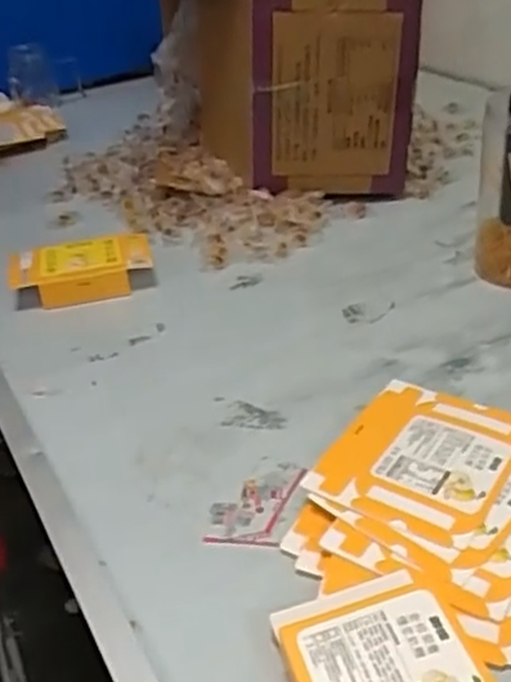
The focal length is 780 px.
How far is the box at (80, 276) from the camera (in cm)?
95.8
